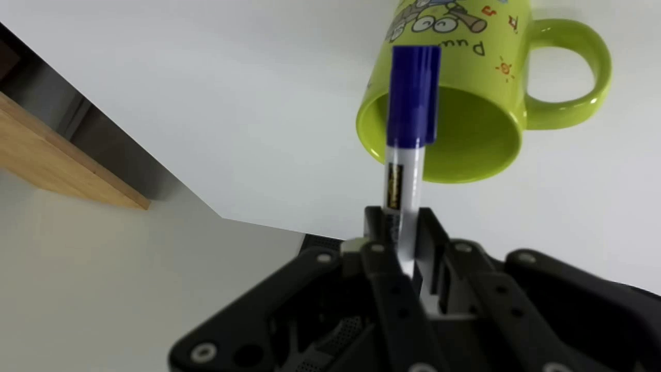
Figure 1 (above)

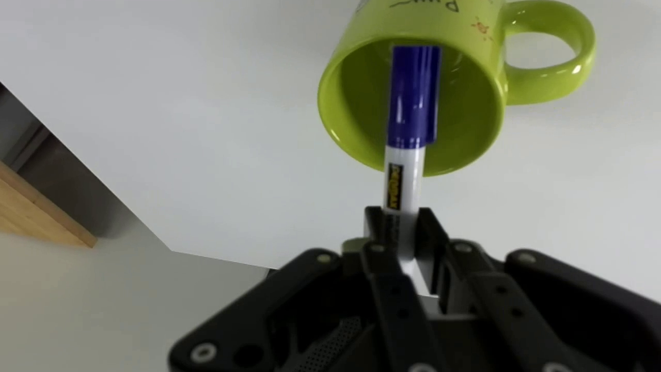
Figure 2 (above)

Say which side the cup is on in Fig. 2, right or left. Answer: Right.
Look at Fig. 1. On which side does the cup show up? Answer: Right.
